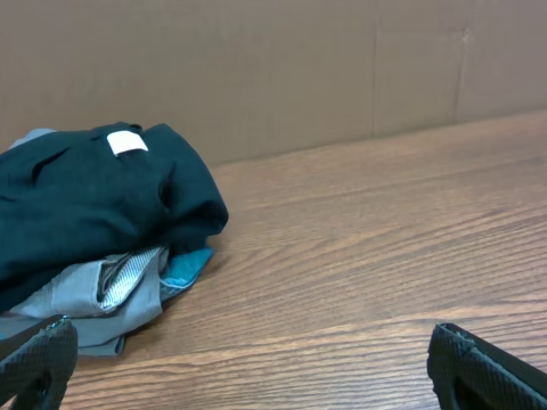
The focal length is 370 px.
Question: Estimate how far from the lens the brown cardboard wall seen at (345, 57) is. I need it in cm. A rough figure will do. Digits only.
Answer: 56

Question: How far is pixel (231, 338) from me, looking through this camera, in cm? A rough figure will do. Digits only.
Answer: 30

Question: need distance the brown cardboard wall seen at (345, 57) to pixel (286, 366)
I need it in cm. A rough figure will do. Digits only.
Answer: 45

